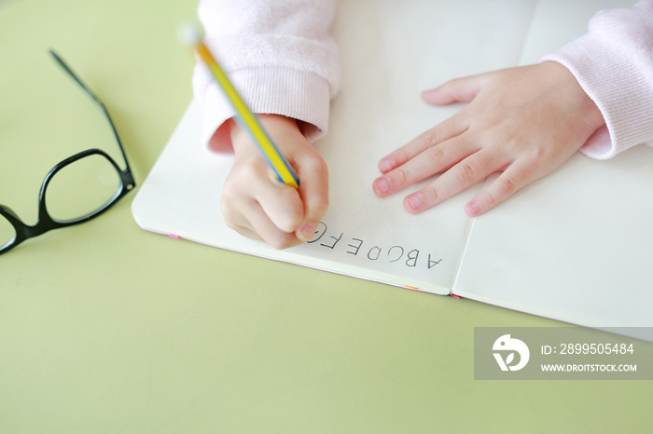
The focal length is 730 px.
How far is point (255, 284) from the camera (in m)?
0.45
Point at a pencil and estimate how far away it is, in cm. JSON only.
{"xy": [242, 110], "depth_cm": 33.9}
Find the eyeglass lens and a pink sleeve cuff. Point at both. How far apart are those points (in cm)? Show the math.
Eyeglass lens: at (82, 188), depth ≈ 50.6 cm
Pink sleeve cuff: at (266, 99), depth ≈ 46.9 cm
Offset in the image plane ≈ 14.1 cm
Depth offset = 50.6 - 46.9 = 3.7 cm
Straight-line distance = √(offset in the image plane² + depth offset²) = √(14.1² + 3.7²) = 14.6 cm
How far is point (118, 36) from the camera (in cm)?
59.3
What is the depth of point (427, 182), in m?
0.47
